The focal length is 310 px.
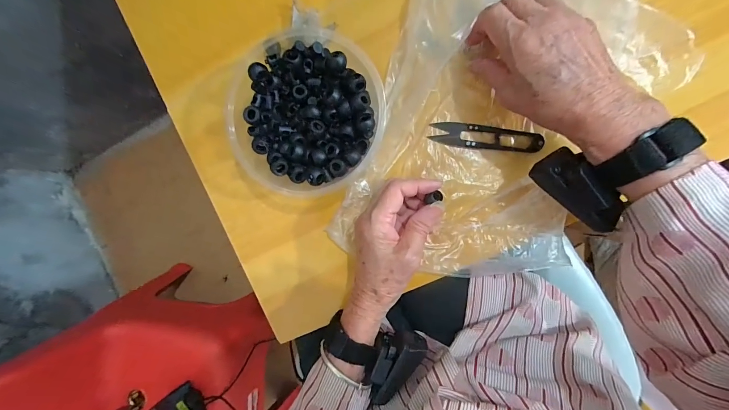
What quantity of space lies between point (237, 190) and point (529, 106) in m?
0.298

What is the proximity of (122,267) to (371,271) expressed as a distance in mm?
1075

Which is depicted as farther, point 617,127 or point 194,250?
point 194,250

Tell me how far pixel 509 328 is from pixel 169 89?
0.464 metres

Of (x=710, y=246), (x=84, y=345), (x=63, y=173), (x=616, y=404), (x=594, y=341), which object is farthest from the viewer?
(x=63, y=173)

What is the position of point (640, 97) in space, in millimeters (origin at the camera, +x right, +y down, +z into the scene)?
(185, -72, 205)

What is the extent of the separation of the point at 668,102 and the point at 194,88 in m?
0.476

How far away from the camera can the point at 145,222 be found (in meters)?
1.007

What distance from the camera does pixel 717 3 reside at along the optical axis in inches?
10.35

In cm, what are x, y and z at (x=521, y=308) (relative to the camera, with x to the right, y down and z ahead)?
(16.6, 11.0, 32.4)

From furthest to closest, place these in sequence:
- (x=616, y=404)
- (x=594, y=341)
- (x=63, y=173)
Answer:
(x=63, y=173)
(x=594, y=341)
(x=616, y=404)

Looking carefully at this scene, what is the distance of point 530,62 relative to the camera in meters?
0.219

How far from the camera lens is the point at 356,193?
12.02 inches

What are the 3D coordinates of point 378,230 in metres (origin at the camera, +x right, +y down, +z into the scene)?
(0.012, 0.022, 0.262)

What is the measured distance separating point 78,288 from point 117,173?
1.143ft

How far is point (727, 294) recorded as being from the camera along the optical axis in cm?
18.2

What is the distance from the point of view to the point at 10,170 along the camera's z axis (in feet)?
2.681

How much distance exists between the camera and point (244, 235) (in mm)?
347

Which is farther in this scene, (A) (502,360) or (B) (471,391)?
(A) (502,360)

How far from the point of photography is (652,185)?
197 mm

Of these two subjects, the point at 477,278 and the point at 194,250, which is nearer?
the point at 477,278

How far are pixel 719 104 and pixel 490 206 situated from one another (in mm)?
211

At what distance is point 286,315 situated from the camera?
35.0 centimetres
